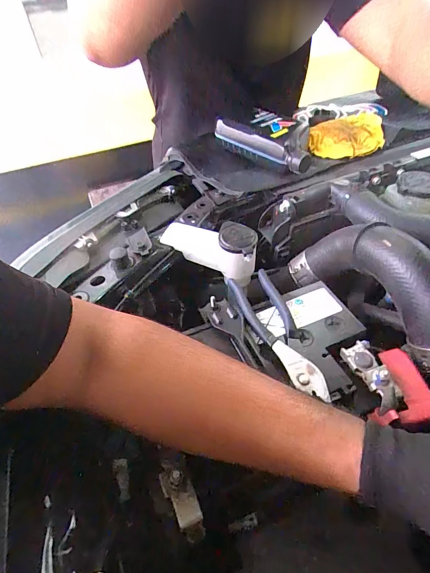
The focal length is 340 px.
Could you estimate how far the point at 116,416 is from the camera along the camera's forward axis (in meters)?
0.255

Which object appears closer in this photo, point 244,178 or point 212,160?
point 244,178

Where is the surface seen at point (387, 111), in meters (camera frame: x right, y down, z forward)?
(0.444, -0.450, 0.872)

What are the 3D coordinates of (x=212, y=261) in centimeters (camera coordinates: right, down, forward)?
(-0.4, -3.4, 46.3)

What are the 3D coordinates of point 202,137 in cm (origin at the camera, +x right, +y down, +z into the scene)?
(-2.7, -32.0, 72.8)

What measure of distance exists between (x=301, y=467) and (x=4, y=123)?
1755 millimetres

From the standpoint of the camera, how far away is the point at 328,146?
0.636 metres

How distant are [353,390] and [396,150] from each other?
0.564 meters

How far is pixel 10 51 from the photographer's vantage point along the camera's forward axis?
1045 millimetres

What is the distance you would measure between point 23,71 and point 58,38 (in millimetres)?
281

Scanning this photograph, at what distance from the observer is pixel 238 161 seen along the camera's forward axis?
662 millimetres

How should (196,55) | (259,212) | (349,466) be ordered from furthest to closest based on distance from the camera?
(259,212), (196,55), (349,466)

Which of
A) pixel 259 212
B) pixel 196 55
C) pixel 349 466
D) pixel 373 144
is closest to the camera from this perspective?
pixel 349 466

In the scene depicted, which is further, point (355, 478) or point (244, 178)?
point (244, 178)

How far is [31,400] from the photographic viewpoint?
244 millimetres

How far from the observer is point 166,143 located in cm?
81.7

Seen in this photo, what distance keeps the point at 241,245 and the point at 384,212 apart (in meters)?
0.228

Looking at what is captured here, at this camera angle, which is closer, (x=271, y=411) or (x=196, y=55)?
(x=271, y=411)

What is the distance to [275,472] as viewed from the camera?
9.91 inches

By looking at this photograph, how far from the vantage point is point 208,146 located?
0.718 m

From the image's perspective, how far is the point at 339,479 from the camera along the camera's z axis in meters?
0.232

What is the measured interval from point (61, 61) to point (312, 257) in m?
1.028

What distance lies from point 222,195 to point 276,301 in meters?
0.250
